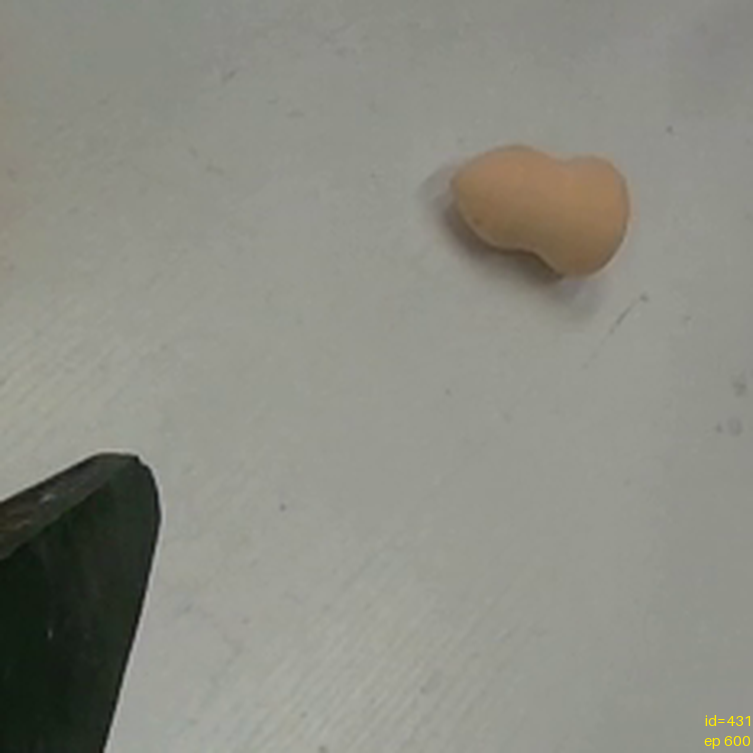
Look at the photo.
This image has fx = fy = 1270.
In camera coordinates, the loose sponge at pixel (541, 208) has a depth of 395 mm.
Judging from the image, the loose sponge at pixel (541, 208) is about 57 mm long.
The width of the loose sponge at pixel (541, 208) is 33 mm.
